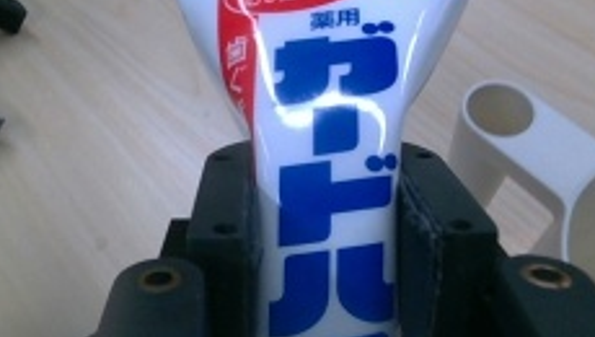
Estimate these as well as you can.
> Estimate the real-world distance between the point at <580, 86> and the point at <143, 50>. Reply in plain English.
A string stretched from the point at <580, 86> to the point at <143, 50> would measure 238 millimeters.
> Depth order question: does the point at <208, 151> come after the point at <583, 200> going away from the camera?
yes
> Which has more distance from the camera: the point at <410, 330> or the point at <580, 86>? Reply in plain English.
Comparing how far the point at <580, 86> and the point at <410, 330> are from the camera, the farther is the point at <580, 86>.
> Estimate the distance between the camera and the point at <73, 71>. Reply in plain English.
From the lens, the point at <73, 71> is about 321 millimeters away.
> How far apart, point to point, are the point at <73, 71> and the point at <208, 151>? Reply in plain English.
The vector from the point at <73, 71> to the point at <208, 151> has a length of 103 millimeters.
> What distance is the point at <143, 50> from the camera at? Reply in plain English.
In this image, the depth of the point at <143, 50> is roughly 324 millimeters.
